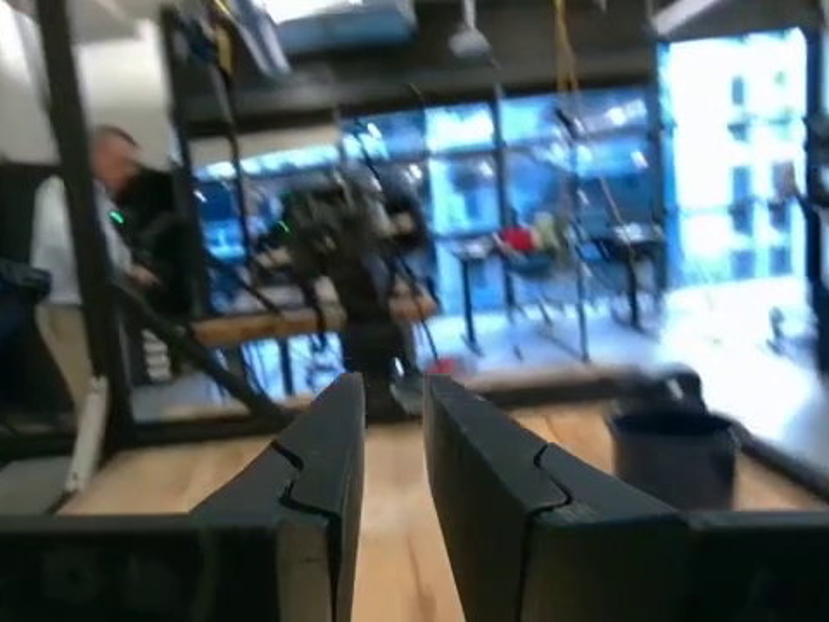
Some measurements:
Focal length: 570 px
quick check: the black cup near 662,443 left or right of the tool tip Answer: right
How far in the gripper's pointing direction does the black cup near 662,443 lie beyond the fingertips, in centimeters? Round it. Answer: approximately 26 centimeters
